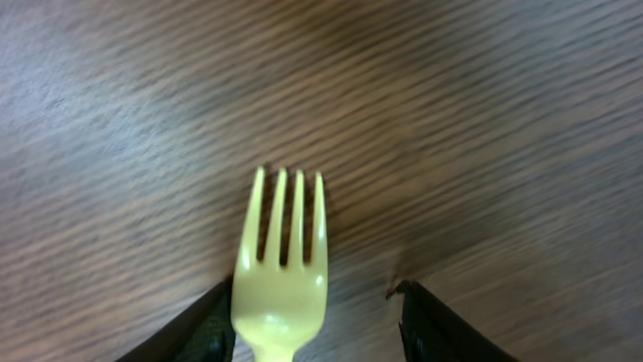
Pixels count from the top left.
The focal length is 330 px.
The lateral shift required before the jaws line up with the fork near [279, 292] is 0.01 m to the left.
